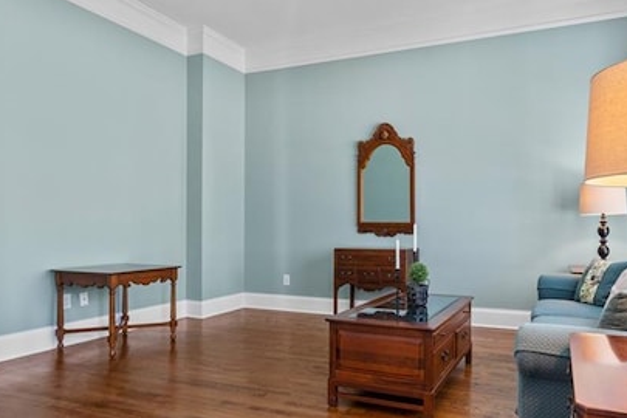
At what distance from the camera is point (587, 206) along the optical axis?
3294 millimetres

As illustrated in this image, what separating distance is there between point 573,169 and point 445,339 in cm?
229

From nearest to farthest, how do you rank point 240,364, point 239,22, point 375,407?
point 375,407, point 240,364, point 239,22

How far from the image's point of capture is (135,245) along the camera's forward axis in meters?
4.41

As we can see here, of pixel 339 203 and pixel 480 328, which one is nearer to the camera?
pixel 480 328

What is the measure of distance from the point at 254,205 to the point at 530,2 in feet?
11.3

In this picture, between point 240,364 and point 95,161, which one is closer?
point 240,364

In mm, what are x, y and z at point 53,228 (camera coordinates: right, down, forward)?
(-1921, 157, 3780)

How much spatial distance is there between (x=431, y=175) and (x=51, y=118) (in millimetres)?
3141

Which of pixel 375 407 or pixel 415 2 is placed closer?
pixel 375 407

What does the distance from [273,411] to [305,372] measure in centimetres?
62

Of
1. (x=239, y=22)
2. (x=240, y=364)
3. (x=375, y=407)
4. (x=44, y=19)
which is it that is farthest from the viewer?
(x=239, y=22)

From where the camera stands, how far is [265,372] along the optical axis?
299 cm

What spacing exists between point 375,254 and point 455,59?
201 centimetres

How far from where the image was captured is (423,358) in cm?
222

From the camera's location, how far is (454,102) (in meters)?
4.32

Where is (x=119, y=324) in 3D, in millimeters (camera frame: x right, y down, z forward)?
(-1570, 963, 4044)

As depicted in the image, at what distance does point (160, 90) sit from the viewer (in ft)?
15.4

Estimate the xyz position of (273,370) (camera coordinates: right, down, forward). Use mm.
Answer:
(-248, 1052, 3017)

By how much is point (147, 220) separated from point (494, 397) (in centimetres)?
343

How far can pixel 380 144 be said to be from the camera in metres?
4.64

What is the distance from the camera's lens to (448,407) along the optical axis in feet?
7.55

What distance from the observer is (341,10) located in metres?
4.33
